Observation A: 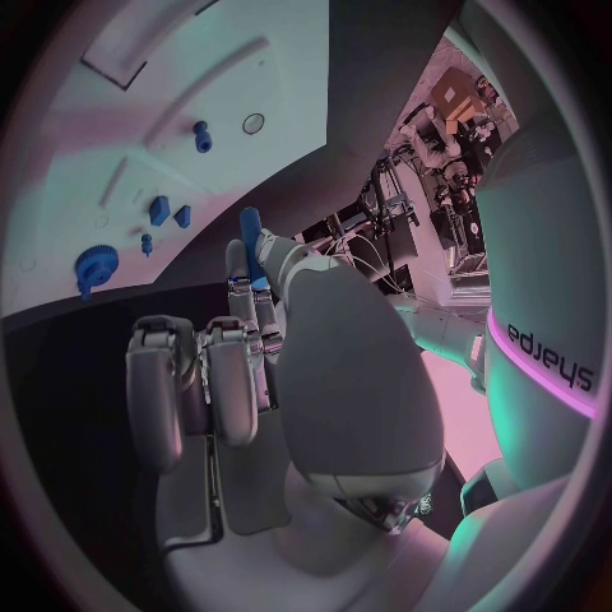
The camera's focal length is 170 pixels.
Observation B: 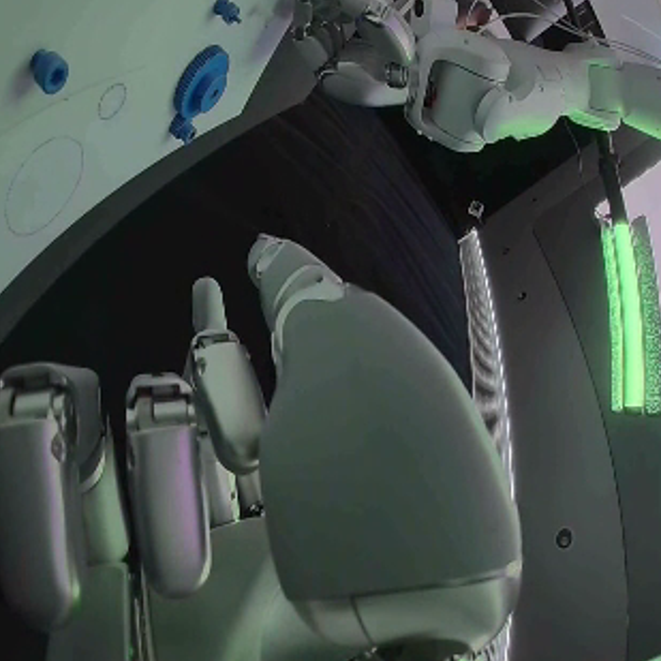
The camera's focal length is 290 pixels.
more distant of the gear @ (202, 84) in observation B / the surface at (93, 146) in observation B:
gear @ (202, 84) in observation B
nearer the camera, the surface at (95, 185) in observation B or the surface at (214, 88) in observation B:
surface at (95, 185) in observation B
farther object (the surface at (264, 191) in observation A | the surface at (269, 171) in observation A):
surface at (264, 191) in observation A
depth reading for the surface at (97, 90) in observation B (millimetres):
110
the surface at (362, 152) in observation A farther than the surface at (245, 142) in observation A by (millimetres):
138
